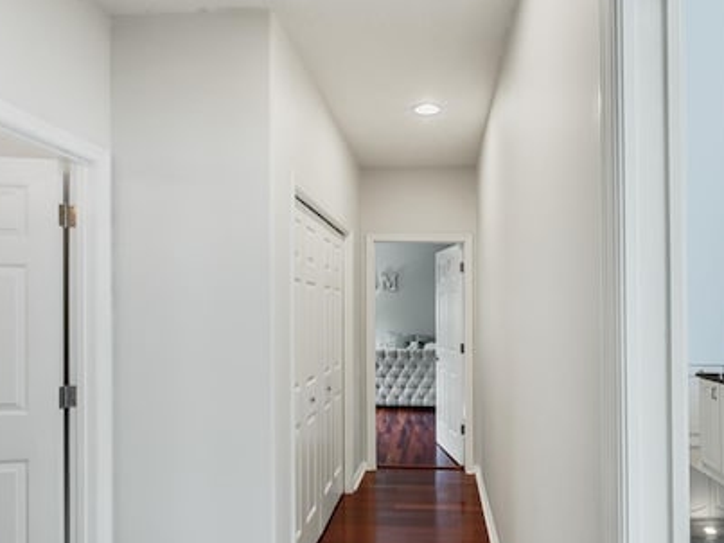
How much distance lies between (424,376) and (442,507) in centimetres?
353

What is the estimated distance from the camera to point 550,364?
1.42 meters

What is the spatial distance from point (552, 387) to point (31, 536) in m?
1.77

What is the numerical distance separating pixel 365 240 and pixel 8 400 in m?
2.78

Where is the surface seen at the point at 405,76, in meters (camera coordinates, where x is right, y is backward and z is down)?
(0.21, -2.67, -0.91)

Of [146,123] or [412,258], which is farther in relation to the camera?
[412,258]

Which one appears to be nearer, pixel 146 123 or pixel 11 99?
pixel 11 99

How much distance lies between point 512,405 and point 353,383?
1.95m

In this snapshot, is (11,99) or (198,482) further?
(198,482)

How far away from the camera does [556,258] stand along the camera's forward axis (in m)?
1.36

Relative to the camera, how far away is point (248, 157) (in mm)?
2038

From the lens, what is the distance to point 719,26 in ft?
3.36

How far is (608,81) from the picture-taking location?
0.90 m

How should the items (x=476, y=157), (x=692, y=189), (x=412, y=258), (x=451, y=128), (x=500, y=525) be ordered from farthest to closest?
(x=412, y=258)
(x=476, y=157)
(x=451, y=128)
(x=500, y=525)
(x=692, y=189)

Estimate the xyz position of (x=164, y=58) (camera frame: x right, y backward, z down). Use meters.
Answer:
(-0.66, -1.98, -0.71)

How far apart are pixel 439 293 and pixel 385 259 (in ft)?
9.60

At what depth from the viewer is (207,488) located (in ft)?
6.46

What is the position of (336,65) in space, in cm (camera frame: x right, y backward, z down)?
(-10, -257, -92)

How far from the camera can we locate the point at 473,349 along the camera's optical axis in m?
4.12

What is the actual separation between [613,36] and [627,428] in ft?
2.07

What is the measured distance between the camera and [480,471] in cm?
374

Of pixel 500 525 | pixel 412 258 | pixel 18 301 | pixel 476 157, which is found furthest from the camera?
pixel 412 258

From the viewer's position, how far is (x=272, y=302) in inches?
79.3
